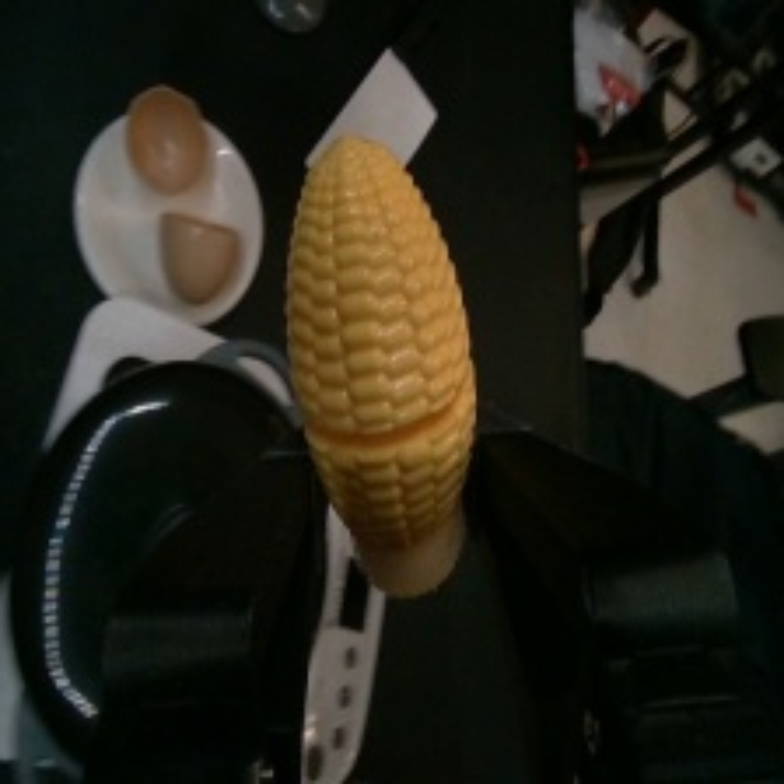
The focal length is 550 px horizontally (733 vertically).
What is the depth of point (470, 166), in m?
0.43
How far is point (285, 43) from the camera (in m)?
0.37
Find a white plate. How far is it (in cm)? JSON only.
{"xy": [113, 215], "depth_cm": 29.7}
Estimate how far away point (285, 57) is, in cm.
37.1
